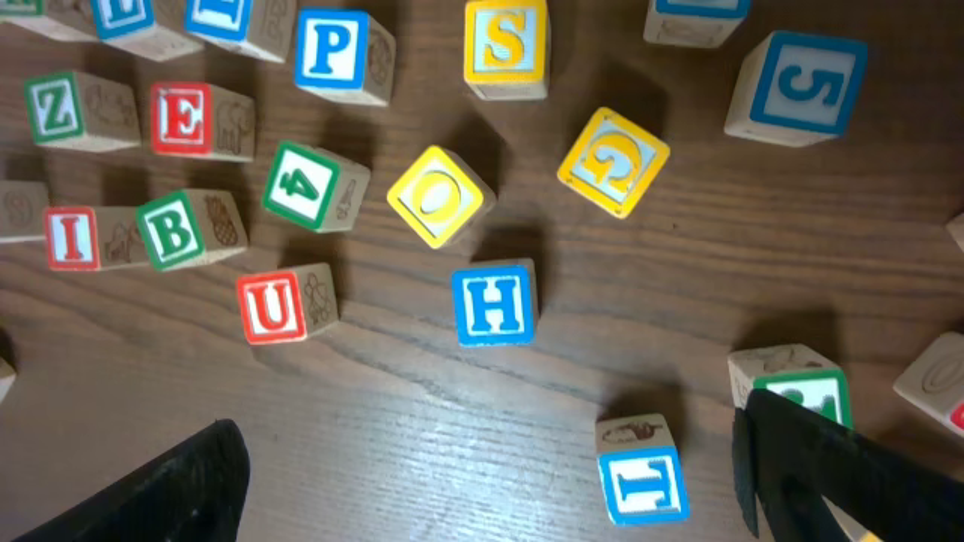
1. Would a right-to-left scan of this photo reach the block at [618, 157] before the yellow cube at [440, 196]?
yes
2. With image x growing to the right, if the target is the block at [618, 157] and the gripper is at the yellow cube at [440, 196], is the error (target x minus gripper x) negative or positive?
positive
